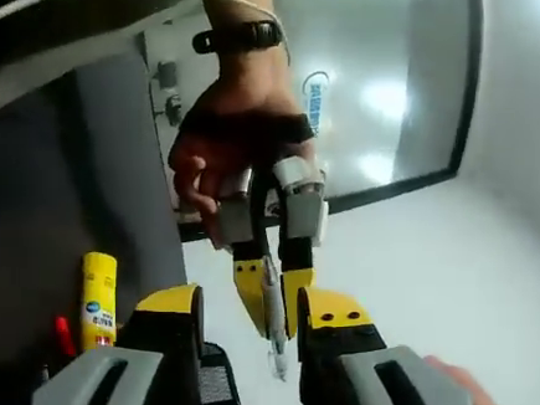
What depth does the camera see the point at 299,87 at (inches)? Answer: about 31.7 in
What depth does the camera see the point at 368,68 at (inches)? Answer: about 32.9 in
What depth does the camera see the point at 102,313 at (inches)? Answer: about 5.8 in
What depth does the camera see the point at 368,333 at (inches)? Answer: about 2.9 in
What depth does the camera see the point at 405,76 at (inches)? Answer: about 35.4 in
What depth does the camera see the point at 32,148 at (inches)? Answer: about 4.5 in
